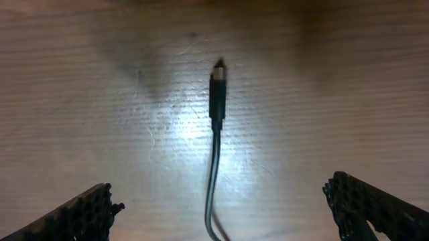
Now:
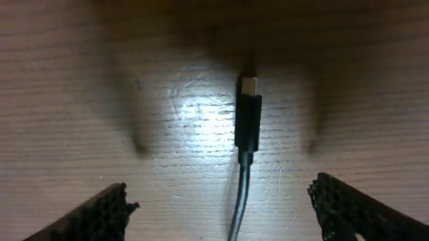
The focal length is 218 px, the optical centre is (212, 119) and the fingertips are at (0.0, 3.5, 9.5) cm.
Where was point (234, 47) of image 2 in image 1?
[207, 47]
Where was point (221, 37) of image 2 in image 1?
[198, 40]
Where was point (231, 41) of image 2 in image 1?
[205, 43]
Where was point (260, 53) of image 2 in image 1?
[227, 51]
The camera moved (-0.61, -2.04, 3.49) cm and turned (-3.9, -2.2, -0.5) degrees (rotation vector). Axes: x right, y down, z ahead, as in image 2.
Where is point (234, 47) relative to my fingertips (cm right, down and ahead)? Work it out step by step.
Same point in image 1: (207, 47)
Lens distortion: small
With the camera's turn undone = (207, 47) rotated by (3.9, 2.2, 0.5) degrees = (216, 30)
Disparity in x = 216 - 234 = -18 px
Pixels from centre = 216 - 212 = 4 px
Depth = (focal length * move right - pixels from centre * move ahead) / disparity = (218 * (-0.61) - 4 * 3.49) / (-18) = (-132.98 - 13.96) / (-18) = -146.94 / (-18) = 8.2 cm
Right of the camera = (x - centre x) * depth / focal length = (234 - 212) * 8.2 / 218 = 0.8 cm
Down from the camera = (y - centre y) * depth / focal length = (47 - 119) * 8.2 / 218 = -2.7 cm
Offset = (right, down, depth) - fingertips = (0.8, -2.7, 8.2) - (0.0, 3.5, 9.5) = (0.8, -6.2, -1.3) cm
Between the fingers? no
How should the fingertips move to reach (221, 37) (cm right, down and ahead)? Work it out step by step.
Same point in image 1: (198, 40)
Lens distortion: small
With the camera's turn undone = (198, 40) rotated by (3.9, 2.2, 0.5) degrees = (207, 23)
Disparity in x = 207 - 221 = -14 px
Pixels from centre = 207 - 212 = -5 px
Depth = (focal length * move right - pixels from centre * move ahead) / disparity = (218 * (-0.61) - (-5) * 3.49) / (-14) = (-132.98 - (-17.45)) / (-14) = -115.53 / (-14) = 8.3 cm
Right of the camera = (x - centre x) * depth / focal length = (221 - 212) * 8.3 / 218 = 0.3 cm
Down from the camera = (y - centre y) * depth / focal length = (37 - 119) * 8.3 / 218 = -3.1 cm
Offset = (right, down, depth) - fingertips = (0.3, -3.1, 8.3) - (0.0, 3.5, 9.5) = (0.3, -6.6, -1.2) cm
Between the fingers? no
